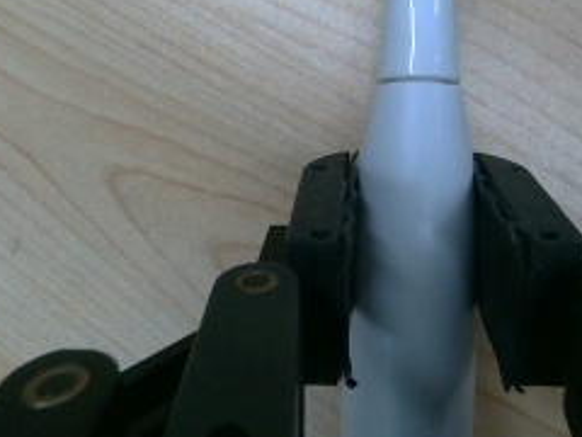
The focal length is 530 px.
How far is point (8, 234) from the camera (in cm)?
11.6
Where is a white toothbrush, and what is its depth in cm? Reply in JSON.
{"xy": [411, 236], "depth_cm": 8.5}
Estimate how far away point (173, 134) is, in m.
0.11
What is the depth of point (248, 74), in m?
0.11
